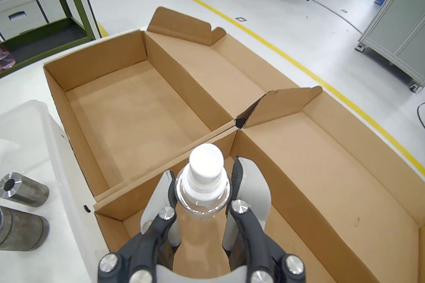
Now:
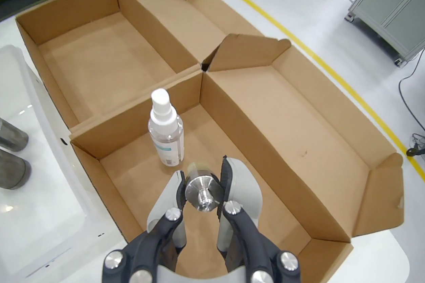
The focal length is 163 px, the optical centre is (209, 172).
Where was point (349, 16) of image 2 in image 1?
[359, 46]
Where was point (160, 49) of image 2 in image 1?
[188, 99]
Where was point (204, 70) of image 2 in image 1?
[239, 127]
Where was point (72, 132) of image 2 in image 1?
[98, 201]
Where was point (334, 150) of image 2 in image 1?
[383, 209]
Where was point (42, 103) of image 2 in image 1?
[67, 171]
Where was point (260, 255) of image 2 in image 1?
on the gripper
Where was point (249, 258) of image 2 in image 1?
on the gripper
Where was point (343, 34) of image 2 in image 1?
[355, 64]
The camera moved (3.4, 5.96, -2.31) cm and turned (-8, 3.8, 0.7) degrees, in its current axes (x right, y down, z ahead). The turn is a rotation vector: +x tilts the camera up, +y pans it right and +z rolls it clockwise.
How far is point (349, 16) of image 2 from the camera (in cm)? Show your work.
Match in image 1: (359, 46)
Lens distortion: too large to triangulate
Estimated depth ≈ 164.6 cm
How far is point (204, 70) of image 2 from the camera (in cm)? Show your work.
Match in image 1: (239, 127)
Lens distortion: small
Without the rotation = (239, 127) rotated by (8, -3.8, -0.7) degrees = (228, 102)
Shift in y = 102 - 70 = 32 px
Pixels from centre = 102 - 172 = -70 px
Depth = (focal length * move down - pixels from centre * move ahead) / shift = (163 * 5.96 - (-70) * (-2.31)) / 32 = (971.48 - 161.7) / 32 = 809.78 / 32 = 25.3 cm
